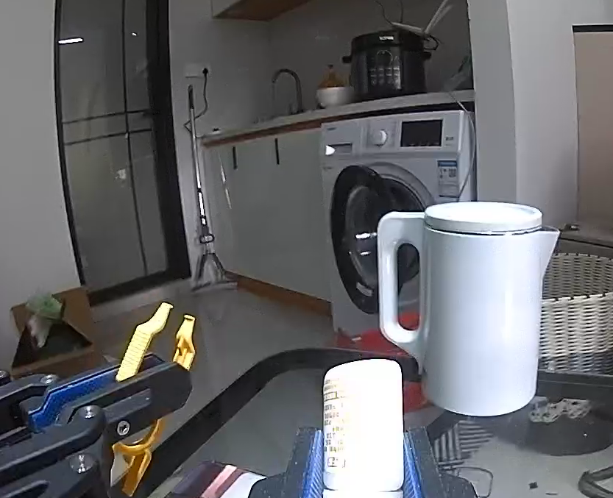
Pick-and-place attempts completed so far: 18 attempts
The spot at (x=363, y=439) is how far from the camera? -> 0.10 metres.
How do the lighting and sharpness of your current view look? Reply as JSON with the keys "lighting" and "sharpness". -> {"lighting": "somewhat dim indoor light", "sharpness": "slightly soft but objects are recognisable"}
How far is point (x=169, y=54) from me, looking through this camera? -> 2.40 metres from the camera.
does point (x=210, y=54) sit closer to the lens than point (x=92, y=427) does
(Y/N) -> N
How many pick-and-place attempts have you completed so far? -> 18 attempts
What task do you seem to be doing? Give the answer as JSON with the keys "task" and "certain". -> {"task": "holding or moving a white cylindrical container near a white kettle", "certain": false}
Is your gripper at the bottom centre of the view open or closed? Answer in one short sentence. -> It is closed around a white bottle-like object.
